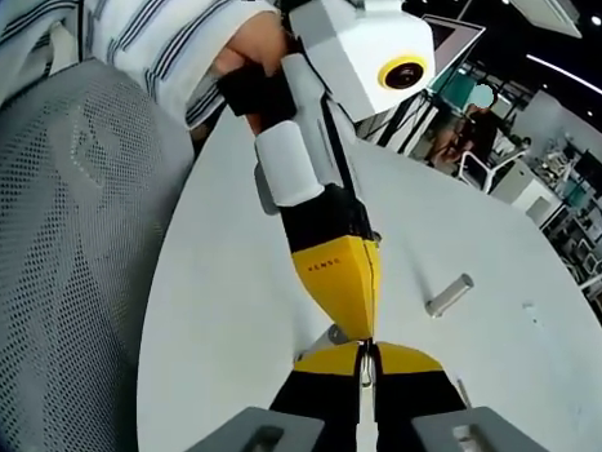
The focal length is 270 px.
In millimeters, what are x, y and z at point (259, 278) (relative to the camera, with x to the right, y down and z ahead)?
(-40, 49, 255)

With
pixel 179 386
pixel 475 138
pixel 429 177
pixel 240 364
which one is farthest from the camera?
pixel 475 138

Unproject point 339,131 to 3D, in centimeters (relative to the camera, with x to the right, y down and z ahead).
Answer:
(2.2, -5.7, 15.7)

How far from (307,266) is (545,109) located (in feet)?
20.444

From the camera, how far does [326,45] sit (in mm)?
103

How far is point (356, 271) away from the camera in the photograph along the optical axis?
102 mm

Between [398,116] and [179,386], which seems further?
[398,116]

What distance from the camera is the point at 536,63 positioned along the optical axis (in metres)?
3.067

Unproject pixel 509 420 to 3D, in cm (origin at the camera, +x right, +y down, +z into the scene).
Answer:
(23.2, 24.0, 19.1)

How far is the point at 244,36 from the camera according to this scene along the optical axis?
11.5 centimetres

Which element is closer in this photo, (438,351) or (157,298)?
(157,298)

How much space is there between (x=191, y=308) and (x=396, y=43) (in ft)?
0.756

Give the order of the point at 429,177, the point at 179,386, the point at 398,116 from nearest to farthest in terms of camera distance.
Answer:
the point at 179,386
the point at 429,177
the point at 398,116

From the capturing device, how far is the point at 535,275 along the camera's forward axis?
1.584 feet

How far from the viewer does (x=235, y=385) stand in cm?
17.5

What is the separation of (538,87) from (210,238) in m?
6.338

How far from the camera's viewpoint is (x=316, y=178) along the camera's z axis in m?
0.102

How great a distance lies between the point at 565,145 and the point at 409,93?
18.841 feet

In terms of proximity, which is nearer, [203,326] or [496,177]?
[203,326]

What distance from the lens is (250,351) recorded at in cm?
20.0

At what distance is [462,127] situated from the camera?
1.921 meters

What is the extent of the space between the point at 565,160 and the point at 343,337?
484.9cm

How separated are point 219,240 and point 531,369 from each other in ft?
1.529
